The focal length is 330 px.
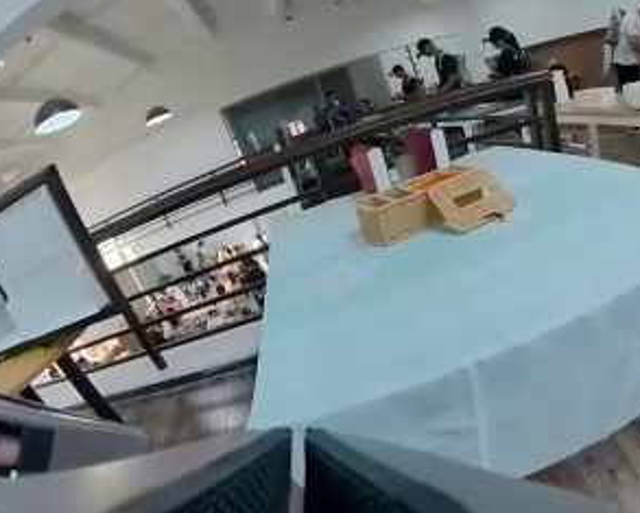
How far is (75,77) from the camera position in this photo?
4228 mm

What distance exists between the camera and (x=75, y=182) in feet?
18.69

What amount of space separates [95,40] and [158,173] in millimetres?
2724

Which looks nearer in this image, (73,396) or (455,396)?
(455,396)

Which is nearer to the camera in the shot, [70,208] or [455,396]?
[455,396]

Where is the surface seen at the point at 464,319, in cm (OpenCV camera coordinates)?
(20.0, 8.7, 43.5)

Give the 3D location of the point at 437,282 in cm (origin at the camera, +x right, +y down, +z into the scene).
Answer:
(19.9, 4.3, 54.1)

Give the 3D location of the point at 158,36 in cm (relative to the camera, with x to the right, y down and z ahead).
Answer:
(-265.5, -374.2, 461.2)

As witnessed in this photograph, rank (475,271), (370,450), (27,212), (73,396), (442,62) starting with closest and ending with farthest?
(370,450)
(475,271)
(27,212)
(73,396)
(442,62)

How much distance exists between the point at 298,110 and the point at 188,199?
5.16 m

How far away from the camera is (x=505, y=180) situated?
887 mm

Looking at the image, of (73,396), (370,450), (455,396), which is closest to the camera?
(370,450)

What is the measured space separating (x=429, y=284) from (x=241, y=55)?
6443mm

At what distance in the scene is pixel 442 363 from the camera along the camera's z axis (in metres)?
0.38

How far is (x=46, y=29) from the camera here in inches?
112.11

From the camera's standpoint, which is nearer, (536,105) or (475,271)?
(475,271)

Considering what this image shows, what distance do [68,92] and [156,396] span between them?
18.174ft

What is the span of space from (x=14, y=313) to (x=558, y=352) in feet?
4.32

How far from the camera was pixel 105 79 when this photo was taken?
4888 millimetres

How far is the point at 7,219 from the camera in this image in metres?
0.70

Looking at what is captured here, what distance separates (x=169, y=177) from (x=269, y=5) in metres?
3.69

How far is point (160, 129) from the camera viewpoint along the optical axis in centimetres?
569.4

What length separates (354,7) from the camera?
5.47 meters
